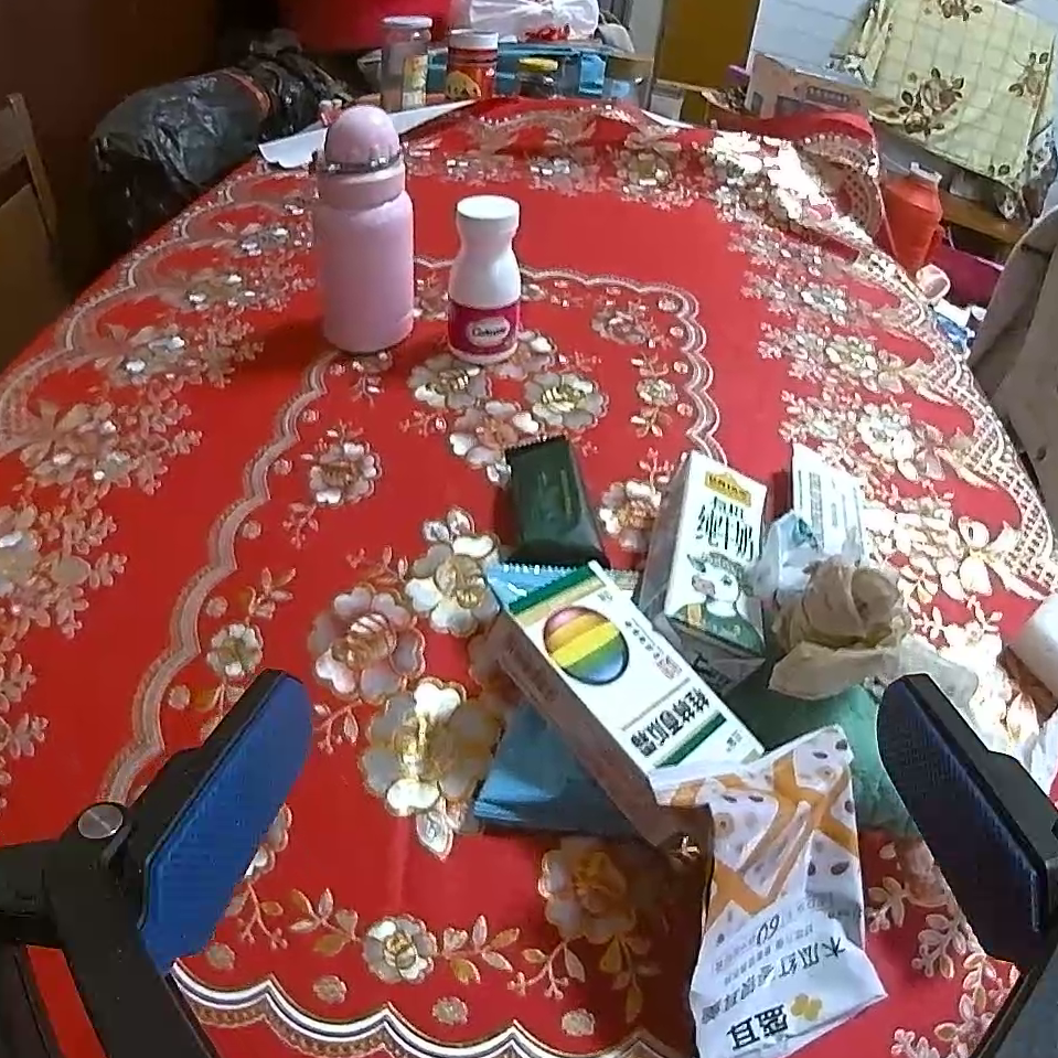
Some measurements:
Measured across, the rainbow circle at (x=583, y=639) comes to 3.2 cm.
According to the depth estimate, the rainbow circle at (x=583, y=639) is 24.2 cm from the camera.
